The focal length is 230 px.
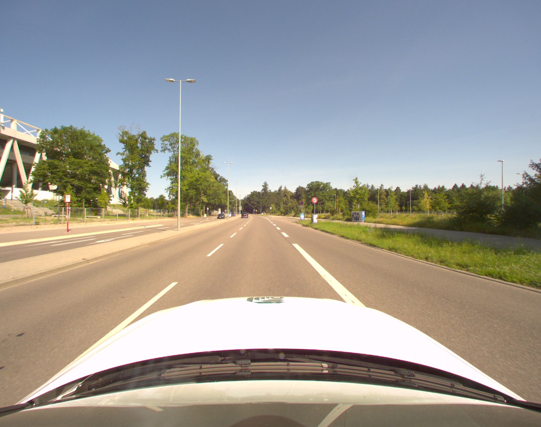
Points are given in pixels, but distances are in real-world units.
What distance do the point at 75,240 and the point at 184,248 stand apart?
31.6ft

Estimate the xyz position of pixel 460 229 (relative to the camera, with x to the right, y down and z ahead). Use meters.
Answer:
(13.01, 1.06, 16.09)

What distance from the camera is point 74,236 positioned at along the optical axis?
16.5m

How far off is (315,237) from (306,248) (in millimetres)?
4438

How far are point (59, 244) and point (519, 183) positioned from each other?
84.3 feet

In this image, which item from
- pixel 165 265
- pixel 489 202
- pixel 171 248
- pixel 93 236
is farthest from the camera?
pixel 93 236

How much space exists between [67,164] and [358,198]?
52.5 meters

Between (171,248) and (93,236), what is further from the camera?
(93,236)

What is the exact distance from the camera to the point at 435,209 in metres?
43.4

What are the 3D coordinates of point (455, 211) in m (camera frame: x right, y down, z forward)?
(12.88, -0.17, 16.37)

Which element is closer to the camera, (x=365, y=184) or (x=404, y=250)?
(x=404, y=250)

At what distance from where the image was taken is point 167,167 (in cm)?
5605

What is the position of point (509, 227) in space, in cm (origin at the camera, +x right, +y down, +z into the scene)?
(1438, 83, 1428)

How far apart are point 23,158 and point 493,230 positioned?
105 meters

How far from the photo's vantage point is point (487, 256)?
6.98 m

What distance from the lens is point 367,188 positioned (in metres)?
33.1

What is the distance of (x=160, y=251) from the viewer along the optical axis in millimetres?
8998

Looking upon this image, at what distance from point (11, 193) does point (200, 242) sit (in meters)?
82.5

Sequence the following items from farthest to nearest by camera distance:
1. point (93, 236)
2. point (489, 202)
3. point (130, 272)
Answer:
point (93, 236), point (489, 202), point (130, 272)

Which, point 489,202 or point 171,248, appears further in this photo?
point 489,202

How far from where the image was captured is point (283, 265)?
6.67 meters

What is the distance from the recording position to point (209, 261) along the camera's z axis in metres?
7.06

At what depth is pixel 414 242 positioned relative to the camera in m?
10.2
